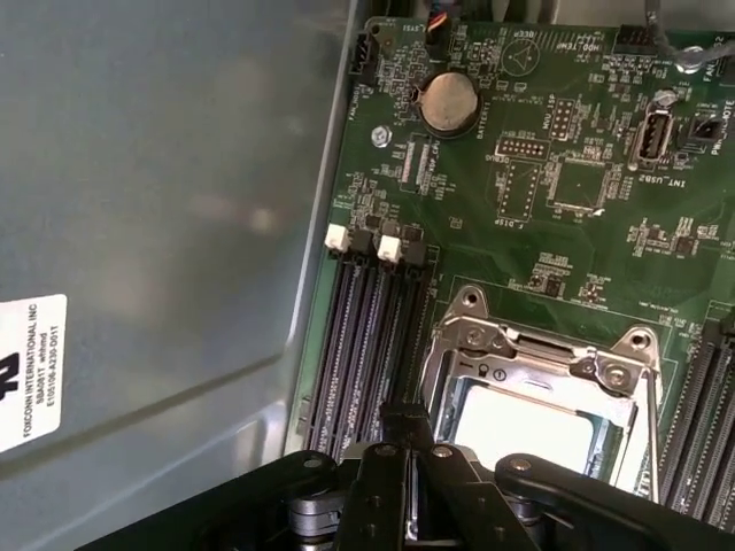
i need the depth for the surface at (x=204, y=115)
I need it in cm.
I'd estimate 11.3cm.

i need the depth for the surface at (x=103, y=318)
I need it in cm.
I'd estimate 10.0cm.

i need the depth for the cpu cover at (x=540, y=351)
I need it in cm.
I'd estimate 15.0cm.

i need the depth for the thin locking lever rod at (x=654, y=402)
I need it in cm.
I'd estimate 13.9cm.

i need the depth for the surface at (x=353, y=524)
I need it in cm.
I'd estimate 8.0cm.

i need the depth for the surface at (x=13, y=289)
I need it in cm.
I'd estimate 8.0cm.

